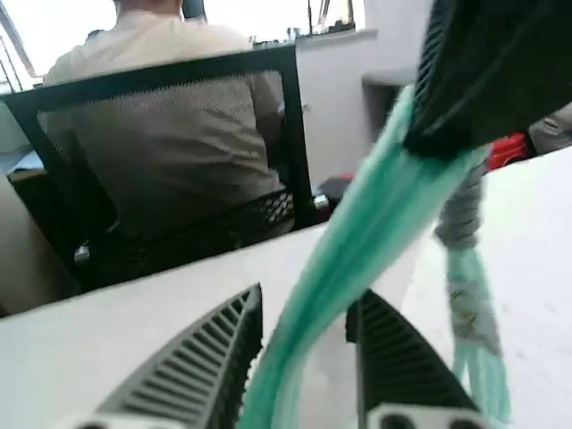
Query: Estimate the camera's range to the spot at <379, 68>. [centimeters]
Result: 238.3
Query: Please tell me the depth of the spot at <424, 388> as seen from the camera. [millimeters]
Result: 83
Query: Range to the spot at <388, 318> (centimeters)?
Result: 10.6
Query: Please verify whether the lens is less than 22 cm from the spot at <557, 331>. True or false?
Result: False
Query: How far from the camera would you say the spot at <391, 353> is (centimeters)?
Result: 9.3
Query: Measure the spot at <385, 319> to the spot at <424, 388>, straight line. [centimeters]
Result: 2.4
